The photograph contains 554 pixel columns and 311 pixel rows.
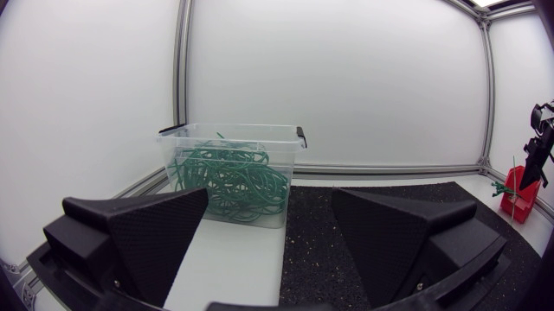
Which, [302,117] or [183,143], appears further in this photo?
[302,117]

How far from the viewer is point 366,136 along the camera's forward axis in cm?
59.4

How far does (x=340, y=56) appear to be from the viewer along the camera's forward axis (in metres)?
0.552

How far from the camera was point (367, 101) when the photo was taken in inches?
22.49

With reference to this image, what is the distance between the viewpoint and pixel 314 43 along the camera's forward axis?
0.554 m

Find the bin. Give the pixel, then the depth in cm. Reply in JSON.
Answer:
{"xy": [177, 138], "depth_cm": 32.1}

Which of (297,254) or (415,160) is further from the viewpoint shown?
(415,160)

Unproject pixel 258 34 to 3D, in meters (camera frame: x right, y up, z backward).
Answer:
(-0.034, 0.342, -0.568)

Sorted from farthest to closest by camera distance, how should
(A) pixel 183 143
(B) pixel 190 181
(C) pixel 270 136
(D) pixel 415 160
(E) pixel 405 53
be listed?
(D) pixel 415 160
(E) pixel 405 53
(C) pixel 270 136
(B) pixel 190 181
(A) pixel 183 143

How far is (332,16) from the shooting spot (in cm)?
52.4

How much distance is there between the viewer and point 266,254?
28.1 centimetres

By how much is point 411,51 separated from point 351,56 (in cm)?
25.2

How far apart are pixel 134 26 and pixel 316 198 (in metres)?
0.638

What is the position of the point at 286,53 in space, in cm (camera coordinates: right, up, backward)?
(5.4, 27.3, -57.2)

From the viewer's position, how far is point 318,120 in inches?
23.82

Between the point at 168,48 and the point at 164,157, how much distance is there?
0.395m

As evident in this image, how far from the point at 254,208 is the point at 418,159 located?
63.9 cm

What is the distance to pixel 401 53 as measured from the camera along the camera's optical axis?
0.515 m
